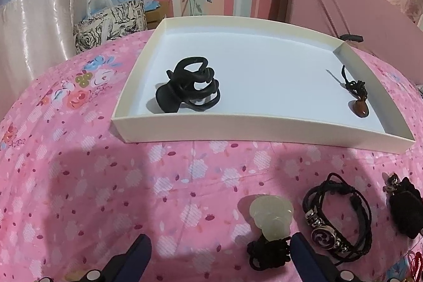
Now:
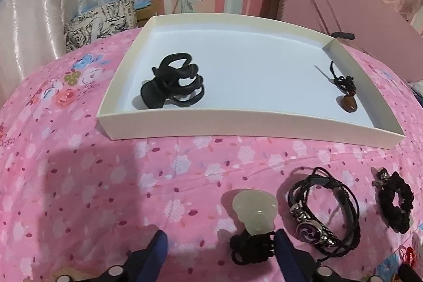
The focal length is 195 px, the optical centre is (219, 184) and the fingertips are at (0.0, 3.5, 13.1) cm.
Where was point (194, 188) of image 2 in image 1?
[210, 193]
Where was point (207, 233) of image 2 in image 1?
[224, 238]
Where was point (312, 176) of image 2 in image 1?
[327, 182]
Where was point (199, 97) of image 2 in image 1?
[215, 101]
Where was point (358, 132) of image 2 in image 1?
[369, 137]
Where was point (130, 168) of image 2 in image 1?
[146, 171]
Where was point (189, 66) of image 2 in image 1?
[205, 70]
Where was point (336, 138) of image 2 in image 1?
[348, 143]
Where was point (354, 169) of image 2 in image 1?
[366, 174]
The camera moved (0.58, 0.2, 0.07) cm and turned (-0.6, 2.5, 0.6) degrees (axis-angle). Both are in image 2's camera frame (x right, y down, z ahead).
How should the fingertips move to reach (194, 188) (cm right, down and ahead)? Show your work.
Same point in image 1: (210, 193)
Lens distortion: small
With the camera's turn undone = (210, 193) rotated by (0.6, -2.5, -0.6) degrees = (202, 191)
Parallax in x = 202 - 194 = 8 px, too small to triangulate
Estimated depth ≈ 13.9 cm
Right of the camera = (x - centre x) · depth / focal length = (194 - 219) · 13.9 / 195 = -1.8 cm
Down from the camera = (y - centre y) · depth / focal length = (188 - 184) · 13.9 / 195 = 0.3 cm
From the fingertips = (right, down, depth) - fingertips = (-1.8, 0.3, 13.9) - (0.0, 3.5, 13.1) = (-1.8, -3.2, 0.8) cm
Would the fingertips close on that exact spot? no
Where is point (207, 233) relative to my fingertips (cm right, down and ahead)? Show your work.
Same point in image 1: (224, 238)
Lens distortion: small
With the camera's turn undone = (224, 238) rotated by (0.6, -2.5, -0.6) degrees = (216, 236)
Parallax in x = 216 - 207 = 9 px, too small to triangulate
Estimated depth ≈ 12.7 cm
Right of the camera = (x - centre x) · depth / focal length = (207 - 219) · 12.7 / 195 = -0.8 cm
Down from the camera = (y - centre y) · depth / focal length = (233 - 184) · 12.7 / 195 = 3.2 cm
From the fingertips = (right, down, depth) - fingertips = (-0.8, 3.2, 12.7) - (0.0, 3.5, 13.1) = (-0.8, -0.3, -0.4) cm
Would the fingertips close on that exact spot? yes
